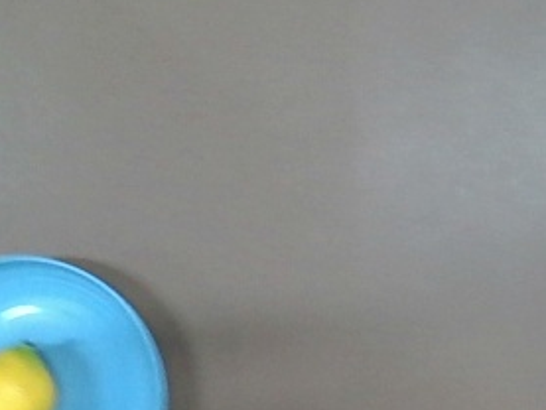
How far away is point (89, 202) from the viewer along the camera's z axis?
59.0 centimetres

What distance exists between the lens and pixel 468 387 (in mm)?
545

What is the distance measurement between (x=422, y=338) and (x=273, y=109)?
0.20 meters

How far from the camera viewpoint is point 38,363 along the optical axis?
1.810ft

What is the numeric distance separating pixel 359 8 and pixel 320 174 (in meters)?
0.12

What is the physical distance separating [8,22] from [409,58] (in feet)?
0.95

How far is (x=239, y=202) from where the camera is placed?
1.878 ft

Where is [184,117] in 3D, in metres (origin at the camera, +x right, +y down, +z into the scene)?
(-0.062, -0.061, 0.579)

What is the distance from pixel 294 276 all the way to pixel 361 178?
87 millimetres

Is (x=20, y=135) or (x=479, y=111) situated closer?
(x=479, y=111)

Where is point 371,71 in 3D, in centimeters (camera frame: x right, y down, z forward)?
(7.2, -9.4, 55.8)

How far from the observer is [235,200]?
1.879ft

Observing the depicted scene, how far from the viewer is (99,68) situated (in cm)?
58.9

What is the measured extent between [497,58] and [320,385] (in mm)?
271

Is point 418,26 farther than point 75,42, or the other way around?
point 75,42

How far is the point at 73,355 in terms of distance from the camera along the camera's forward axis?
58.5cm

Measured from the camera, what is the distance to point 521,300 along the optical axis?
0.54 metres

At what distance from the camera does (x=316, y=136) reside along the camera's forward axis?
1.850 feet

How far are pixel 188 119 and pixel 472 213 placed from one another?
21.7 cm

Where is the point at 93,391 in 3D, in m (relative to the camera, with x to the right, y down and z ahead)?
(-0.133, 0.141, 0.582)
